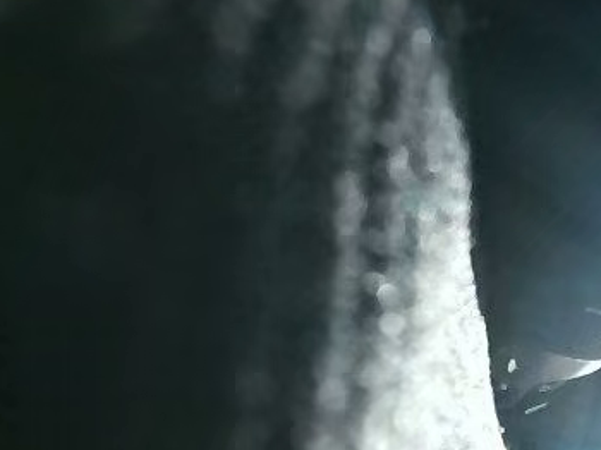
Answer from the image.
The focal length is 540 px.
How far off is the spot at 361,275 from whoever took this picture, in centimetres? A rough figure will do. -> 6 cm
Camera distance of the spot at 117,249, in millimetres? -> 51 mm
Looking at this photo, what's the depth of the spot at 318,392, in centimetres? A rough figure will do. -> 6 cm
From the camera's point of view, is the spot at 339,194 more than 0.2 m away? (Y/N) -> N
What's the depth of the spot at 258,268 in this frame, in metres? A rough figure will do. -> 0.06 m
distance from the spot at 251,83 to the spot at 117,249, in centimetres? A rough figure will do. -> 2 cm
